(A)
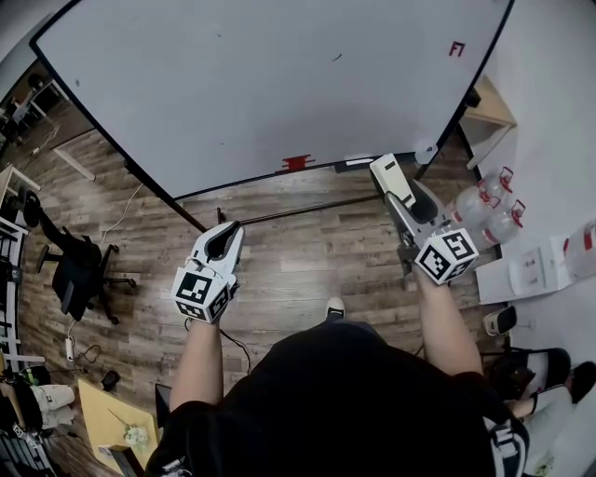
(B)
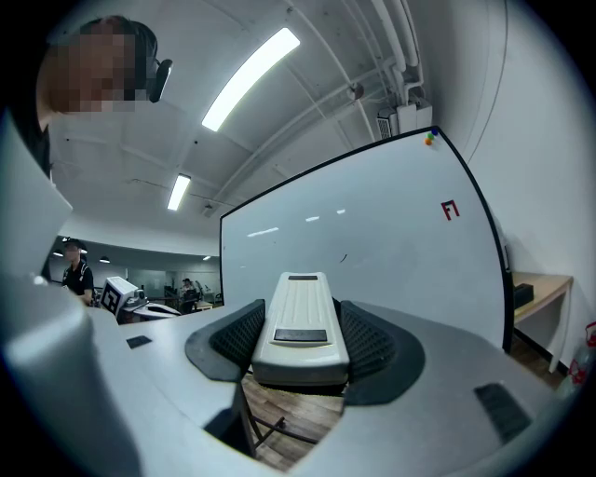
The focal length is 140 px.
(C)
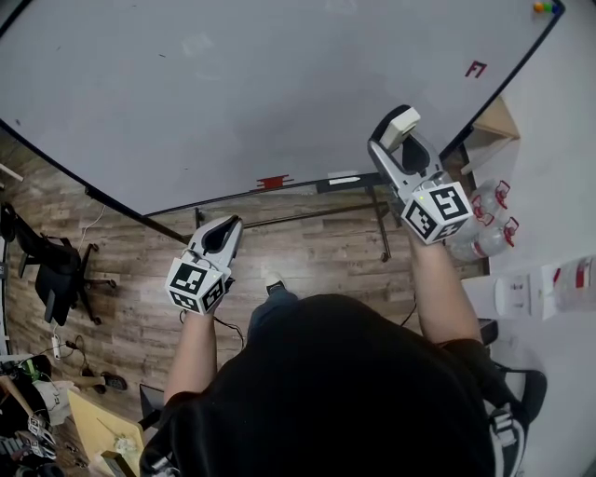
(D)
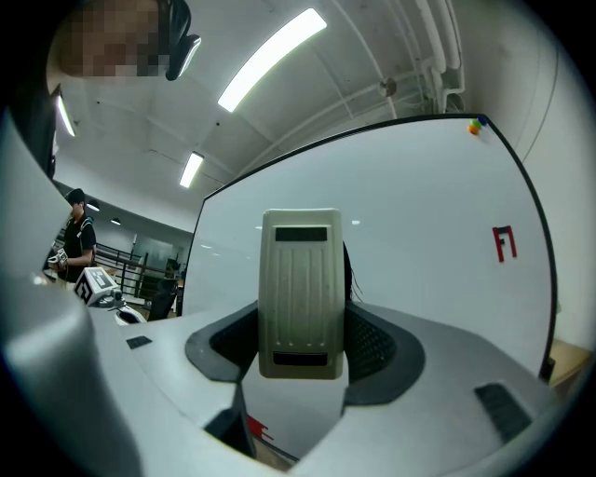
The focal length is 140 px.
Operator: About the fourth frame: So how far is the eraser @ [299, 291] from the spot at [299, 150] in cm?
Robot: The distance is about 44.4 cm.
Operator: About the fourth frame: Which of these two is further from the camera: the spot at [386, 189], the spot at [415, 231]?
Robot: The farther one is the spot at [386, 189].
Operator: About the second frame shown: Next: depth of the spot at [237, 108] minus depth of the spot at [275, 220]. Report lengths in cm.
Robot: 103.9 cm.
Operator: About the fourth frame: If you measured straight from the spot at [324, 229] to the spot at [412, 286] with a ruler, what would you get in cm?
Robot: The distance is about 19.7 cm.
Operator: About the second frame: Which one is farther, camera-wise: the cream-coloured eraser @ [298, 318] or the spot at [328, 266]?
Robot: I'd go with the spot at [328, 266].
